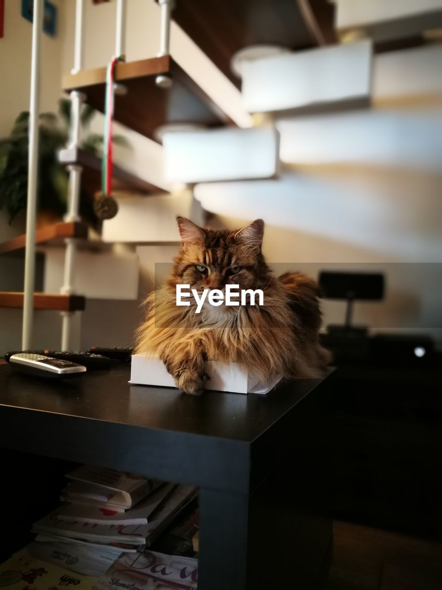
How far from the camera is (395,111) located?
1.15m

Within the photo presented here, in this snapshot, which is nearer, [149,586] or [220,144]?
[149,586]

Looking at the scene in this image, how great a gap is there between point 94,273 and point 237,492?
963mm

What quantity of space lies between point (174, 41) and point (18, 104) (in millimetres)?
522

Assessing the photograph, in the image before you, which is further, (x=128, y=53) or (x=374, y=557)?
(x=128, y=53)

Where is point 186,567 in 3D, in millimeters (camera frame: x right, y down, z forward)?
(-51, 404, 641)

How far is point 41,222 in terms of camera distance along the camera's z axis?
1287 millimetres

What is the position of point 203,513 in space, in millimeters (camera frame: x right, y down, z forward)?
(-17, 214, 423)

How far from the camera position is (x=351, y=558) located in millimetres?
1115

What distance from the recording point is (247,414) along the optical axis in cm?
52

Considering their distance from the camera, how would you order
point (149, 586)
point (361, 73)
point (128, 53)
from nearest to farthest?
point (149, 586) < point (361, 73) < point (128, 53)

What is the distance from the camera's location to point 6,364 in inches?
33.0

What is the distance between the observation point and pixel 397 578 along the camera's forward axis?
1053 millimetres

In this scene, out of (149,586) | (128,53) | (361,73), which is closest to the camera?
(149,586)

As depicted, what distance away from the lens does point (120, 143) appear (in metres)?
1.40

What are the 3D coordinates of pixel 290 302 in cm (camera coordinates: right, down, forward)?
(13, 1, 80)

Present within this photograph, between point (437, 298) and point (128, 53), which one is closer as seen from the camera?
point (437, 298)

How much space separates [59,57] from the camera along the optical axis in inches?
57.7

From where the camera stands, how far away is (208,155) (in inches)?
51.3

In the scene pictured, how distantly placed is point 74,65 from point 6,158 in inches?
15.9

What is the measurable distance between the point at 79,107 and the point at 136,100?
0.60 ft

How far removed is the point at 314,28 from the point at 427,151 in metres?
0.44

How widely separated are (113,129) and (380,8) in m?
0.82
